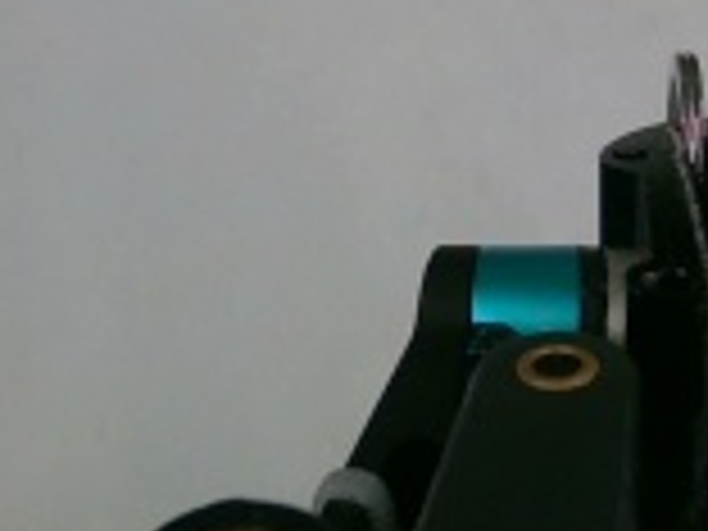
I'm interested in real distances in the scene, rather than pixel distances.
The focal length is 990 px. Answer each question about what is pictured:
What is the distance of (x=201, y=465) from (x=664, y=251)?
0.126 meters

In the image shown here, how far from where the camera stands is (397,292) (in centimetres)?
20.1

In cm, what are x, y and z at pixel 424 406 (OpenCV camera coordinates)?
(0.6, 1.1, 8.1)

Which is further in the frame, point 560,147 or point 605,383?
point 560,147

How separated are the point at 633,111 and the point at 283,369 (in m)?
0.092

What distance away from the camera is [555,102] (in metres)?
0.218

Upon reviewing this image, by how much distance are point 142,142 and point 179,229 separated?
2.9 cm

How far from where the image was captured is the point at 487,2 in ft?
0.791

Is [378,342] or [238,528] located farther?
[378,342]

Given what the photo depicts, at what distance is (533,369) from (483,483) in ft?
0.044

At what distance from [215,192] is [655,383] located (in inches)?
6.26

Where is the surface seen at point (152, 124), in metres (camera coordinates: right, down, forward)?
(-0.045, -0.033, 0.244)

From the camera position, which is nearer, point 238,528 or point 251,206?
point 238,528

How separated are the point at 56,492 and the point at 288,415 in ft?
0.138

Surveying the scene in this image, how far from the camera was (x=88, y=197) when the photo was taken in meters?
0.235

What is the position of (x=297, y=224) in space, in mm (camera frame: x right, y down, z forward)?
(-11, -9, 217)

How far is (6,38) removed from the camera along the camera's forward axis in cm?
27.3

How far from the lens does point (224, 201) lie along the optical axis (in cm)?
22.5

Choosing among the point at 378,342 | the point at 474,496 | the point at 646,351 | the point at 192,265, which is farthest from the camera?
the point at 192,265

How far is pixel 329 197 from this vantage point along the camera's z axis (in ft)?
0.718

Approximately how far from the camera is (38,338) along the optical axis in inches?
8.55

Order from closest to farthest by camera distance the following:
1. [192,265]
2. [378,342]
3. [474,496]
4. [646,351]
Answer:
[474,496] → [646,351] → [378,342] → [192,265]

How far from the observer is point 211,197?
8.93 inches
